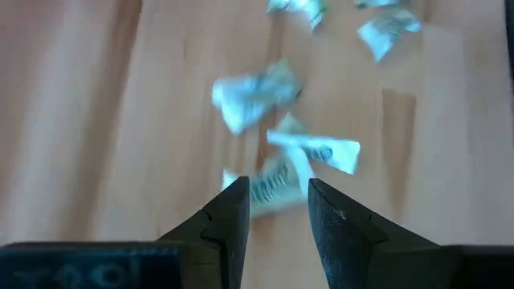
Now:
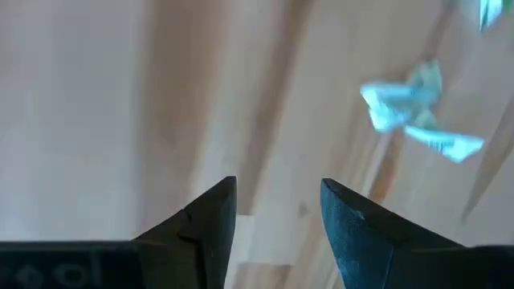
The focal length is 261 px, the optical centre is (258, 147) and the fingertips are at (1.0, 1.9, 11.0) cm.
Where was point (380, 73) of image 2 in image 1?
[227, 72]
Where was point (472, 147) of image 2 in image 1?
[354, 151]
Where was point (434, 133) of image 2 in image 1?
[305, 140]
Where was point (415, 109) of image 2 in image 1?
[272, 104]
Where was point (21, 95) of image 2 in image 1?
out of view
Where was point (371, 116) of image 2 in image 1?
[225, 114]
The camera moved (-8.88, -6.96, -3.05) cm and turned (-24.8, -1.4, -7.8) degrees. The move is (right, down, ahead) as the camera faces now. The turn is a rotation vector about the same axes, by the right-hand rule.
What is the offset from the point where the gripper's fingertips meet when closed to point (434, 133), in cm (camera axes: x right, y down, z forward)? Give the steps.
In image 1: (305, 140)
Lens distortion: small
Corrected for the turn = (305, 140) rotated by (24.8, 1.4, 7.8) degrees = (326, 26)
Disparity in x = 326 - 434 = -108 px
Pixels from centre = 326 - 258 = 68 px
Depth = (focal length * move right - pixels from centre * move ahead) / disparity = (261 * (-8.88) - 68 * (-3.05)) / (-108) = (-2317.68 - (-207.4)) / (-108) = -2110.28 / (-108) = 19.5 cm
Right of the camera ~ 13.3 cm
Down from the camera ~ -1.0 cm
From the fingertips = (right, down, depth) - fingertips = (13.3, -1.0, 19.5) - (1.0, 1.9, 11.0) = (12.3, -2.9, 8.5) cm
Is that point where the fingertips would close? no
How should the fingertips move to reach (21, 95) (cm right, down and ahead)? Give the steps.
In image 1: out of view, so can't triangulate
Depth by eye ~ 13.6 cm
Right of the camera ~ -12.5 cm
Down from the camera ~ -2.7 cm
From the fingertips = (right, down, depth) - fingertips = (-12.5, -2.7, 13.6) - (1.0, 1.9, 11.0) = (-13.5, -4.6, 2.6) cm
Is that point where the fingertips would close? no
